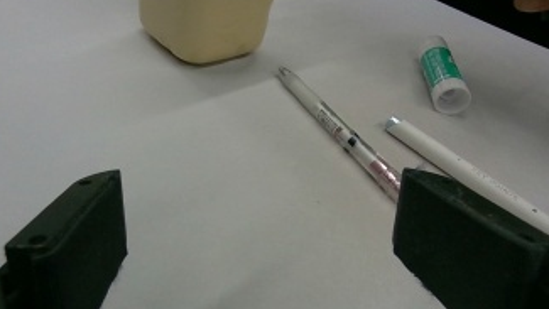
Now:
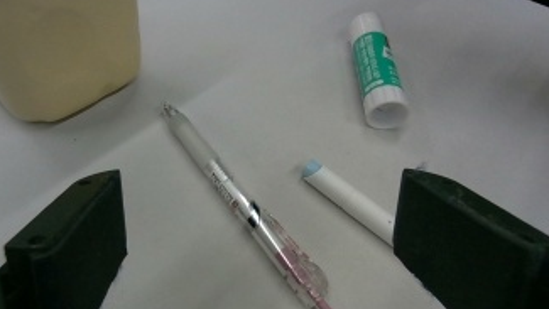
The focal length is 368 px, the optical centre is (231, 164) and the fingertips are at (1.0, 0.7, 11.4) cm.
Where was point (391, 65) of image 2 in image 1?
[454, 67]
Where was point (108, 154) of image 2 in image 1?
[238, 92]
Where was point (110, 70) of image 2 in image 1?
[248, 33]
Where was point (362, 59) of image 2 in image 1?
[430, 64]
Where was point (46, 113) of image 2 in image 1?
[199, 55]
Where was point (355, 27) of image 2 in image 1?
[424, 45]
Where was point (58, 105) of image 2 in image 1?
[209, 50]
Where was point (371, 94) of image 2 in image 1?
[439, 84]
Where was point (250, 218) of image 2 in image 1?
[350, 139]
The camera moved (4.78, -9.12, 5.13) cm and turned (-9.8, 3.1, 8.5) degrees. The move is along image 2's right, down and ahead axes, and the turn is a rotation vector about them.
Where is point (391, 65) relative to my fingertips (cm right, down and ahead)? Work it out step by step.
Same point in image 1: (454, 67)
Lens distortion: small
With the camera's turn undone = (454, 67) rotated by (9.8, -3.1, -8.5) degrees = (420, -32)
Shift in y = -32 - 65 = -97 px
Pixels from centre = -32 - 164 = -196 px
Depth = (focal length * move down - pixels from centre * move ahead) / shift = (368 * (-9.12) - (-196) * 5.13) / (-97) = (-3356.16 - (-1005.48)) / (-97) = -2350.68 / (-97) = 24.2 cm
Right of the camera = (x - centre x) * depth / focal length = (391 - 231) * 24.2 / 368 = 10.5 cm
Down from the camera = (y - centre y) * depth / focal length = (65 - 164) * 24.2 / 368 = -6.5 cm
From the fingertips = (right, down, depth) - fingertips = (10.5, -6.5, 24.2) - (1.0, 0.7, 11.4) = (9.5, -7.2, 12.8) cm
Between the fingers? no
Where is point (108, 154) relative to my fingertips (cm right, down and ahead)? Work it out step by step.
Same point in image 1: (238, 92)
Lens distortion: small
With the camera's turn undone = (238, 92) rotated by (9.8, -3.1, -8.5) degrees = (202, 25)
Shift in y = 25 - 154 = -129 px
Pixels from centre = 25 - 164 = -139 px
Depth = (focal length * move down - pixels from centre * move ahead) / shift = (368 * (-9.12) - (-139) * 5.13) / (-129) = (-3356.16 - (-713.07)) / (-129) = -2643.09 / (-129) = 20.5 cm
Right of the camera = (x - centre x) * depth / focal length = (108 - 231) * 20.5 / 368 = -6.9 cm
Down from the camera = (y - centre y) * depth / focal length = (154 - 164) * 20.5 / 368 = -0.6 cm
From the fingertips = (right, down, depth) - fingertips = (-6.9, -0.6, 20.5) - (1.0, 0.7, 11.4) = (-7.9, -1.3, 9.1) cm
Between the fingers? no
